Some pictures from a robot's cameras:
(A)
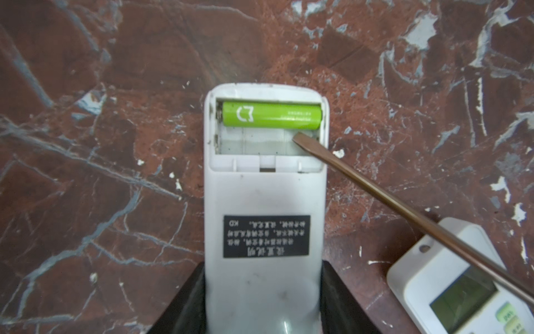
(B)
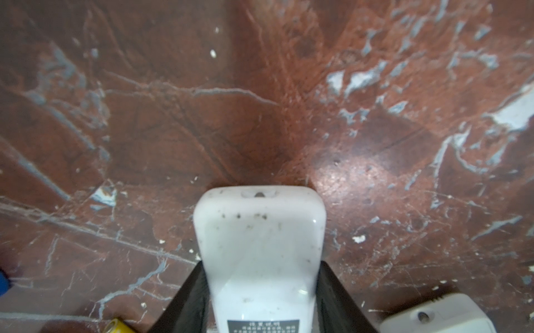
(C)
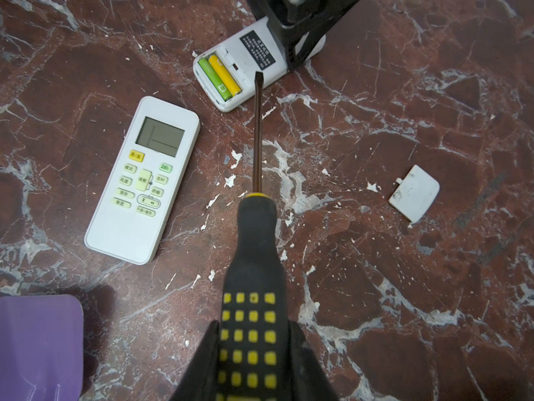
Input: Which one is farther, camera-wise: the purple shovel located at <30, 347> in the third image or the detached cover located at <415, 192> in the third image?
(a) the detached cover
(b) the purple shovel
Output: a
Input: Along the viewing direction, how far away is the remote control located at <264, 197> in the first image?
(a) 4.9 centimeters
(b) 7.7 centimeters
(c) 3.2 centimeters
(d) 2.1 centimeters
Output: b
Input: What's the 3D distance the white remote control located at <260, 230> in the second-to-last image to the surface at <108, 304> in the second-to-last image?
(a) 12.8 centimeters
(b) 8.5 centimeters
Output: a
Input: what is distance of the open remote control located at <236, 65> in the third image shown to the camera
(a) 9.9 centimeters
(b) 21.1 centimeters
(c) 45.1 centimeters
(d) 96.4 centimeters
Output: b
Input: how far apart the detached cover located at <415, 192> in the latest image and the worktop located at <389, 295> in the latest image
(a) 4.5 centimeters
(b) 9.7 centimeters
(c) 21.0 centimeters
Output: b
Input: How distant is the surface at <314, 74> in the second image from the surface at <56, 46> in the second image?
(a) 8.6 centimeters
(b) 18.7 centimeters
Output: a
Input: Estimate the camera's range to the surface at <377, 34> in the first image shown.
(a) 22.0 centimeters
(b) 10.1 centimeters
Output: b
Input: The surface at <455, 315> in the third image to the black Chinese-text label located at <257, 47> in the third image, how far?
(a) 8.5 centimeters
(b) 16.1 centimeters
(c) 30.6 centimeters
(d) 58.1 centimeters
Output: c
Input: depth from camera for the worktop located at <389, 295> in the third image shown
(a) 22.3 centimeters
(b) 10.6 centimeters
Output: a
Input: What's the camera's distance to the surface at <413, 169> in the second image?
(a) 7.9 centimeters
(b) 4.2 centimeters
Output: a
